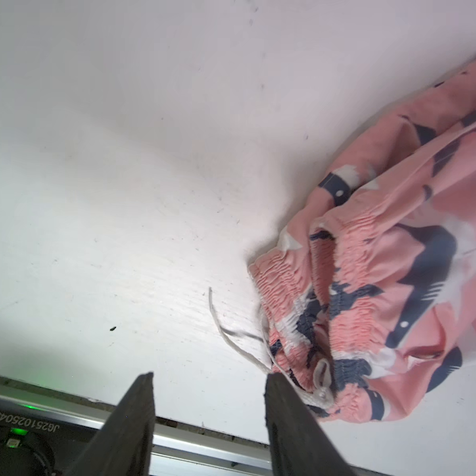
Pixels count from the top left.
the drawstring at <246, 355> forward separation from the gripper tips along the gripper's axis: 0.10 meters
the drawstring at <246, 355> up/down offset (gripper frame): 0.10 meters down
